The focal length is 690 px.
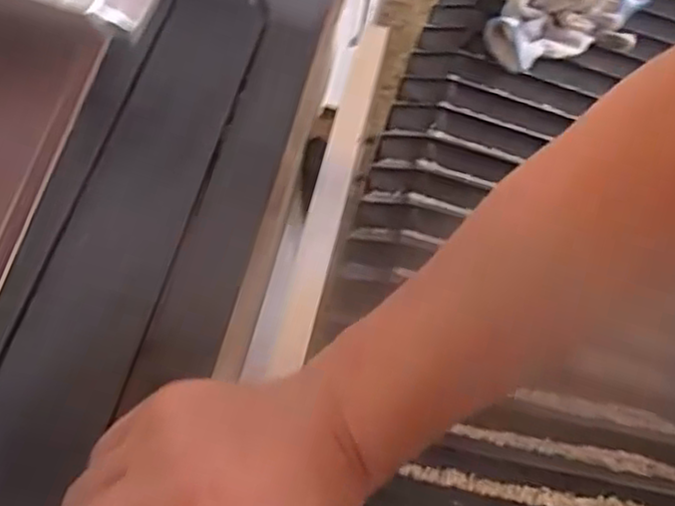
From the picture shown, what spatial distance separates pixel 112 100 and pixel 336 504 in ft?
0.921

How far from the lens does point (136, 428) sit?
288mm

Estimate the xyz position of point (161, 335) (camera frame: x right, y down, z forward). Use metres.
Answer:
(-0.097, 0.044, 0.393)

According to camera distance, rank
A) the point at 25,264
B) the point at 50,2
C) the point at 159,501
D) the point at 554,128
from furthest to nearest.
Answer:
1. the point at 554,128
2. the point at 25,264
3. the point at 50,2
4. the point at 159,501

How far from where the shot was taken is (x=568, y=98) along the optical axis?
0.682 m

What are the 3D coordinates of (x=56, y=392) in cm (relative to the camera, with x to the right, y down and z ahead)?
(-14.4, 7.0, 37.3)

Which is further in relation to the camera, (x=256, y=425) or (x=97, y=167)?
(x=97, y=167)

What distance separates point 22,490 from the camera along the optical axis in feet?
1.177

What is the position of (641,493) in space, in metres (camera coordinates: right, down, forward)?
(0.225, 0.175, 0.522)

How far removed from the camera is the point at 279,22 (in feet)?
1.590

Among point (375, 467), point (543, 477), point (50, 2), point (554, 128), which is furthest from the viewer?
point (554, 128)

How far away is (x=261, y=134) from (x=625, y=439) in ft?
1.232

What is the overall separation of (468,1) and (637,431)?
1.508ft

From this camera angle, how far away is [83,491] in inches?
11.30

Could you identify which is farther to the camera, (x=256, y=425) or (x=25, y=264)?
(x=25, y=264)

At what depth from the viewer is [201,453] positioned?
0.876ft

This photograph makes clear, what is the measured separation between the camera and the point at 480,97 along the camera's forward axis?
0.679 meters

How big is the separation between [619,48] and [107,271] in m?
0.573

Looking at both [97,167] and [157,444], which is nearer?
[157,444]

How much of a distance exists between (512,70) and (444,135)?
0.346ft

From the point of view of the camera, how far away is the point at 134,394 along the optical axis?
375mm

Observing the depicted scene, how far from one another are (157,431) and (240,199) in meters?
0.182

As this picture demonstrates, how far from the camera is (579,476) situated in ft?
1.751
